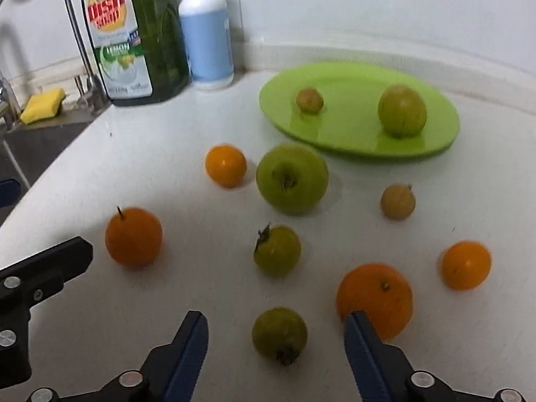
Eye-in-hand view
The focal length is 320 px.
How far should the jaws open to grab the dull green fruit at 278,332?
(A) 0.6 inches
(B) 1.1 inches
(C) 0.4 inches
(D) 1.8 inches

(B)

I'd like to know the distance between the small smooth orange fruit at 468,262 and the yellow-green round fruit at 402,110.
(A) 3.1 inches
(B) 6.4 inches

(B)

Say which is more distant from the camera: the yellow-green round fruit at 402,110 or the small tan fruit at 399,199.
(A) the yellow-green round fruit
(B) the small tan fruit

(A)

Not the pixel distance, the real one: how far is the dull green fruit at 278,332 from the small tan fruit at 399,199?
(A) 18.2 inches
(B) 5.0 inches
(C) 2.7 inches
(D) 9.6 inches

(B)

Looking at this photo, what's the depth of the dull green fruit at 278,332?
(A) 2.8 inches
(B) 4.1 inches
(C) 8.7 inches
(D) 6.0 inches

(D)

